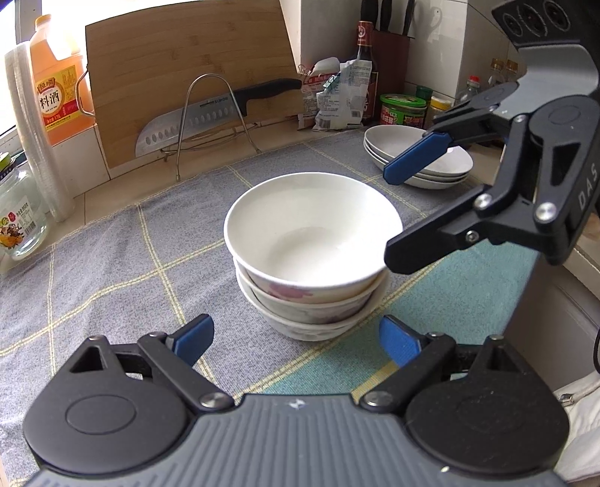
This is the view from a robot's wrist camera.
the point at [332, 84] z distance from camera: 0.47 m
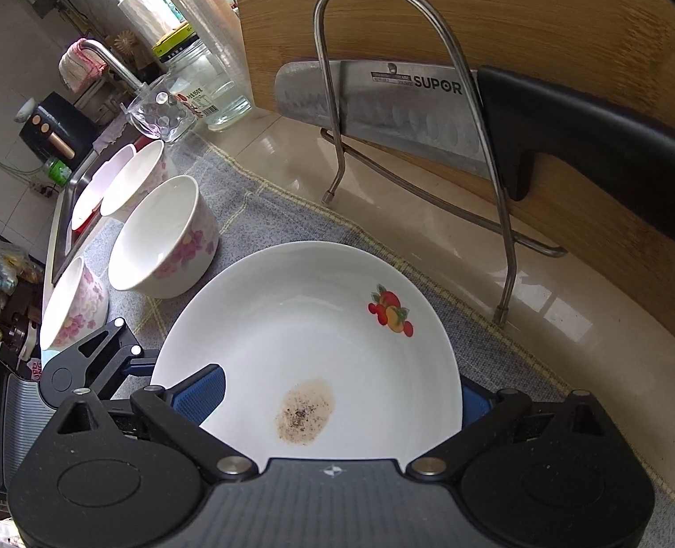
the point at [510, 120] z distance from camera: 0.08 m
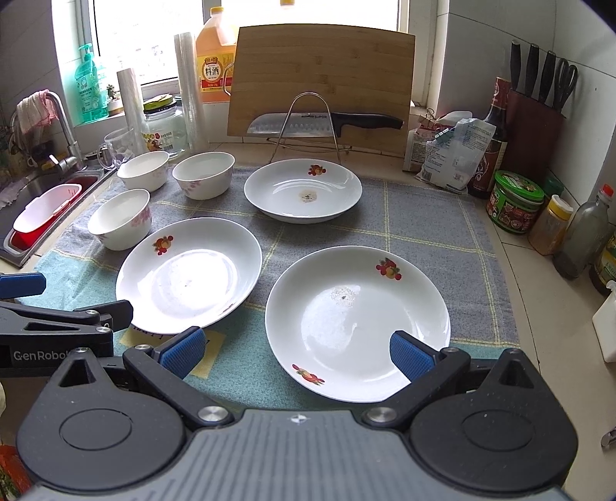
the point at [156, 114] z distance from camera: 0.52 m
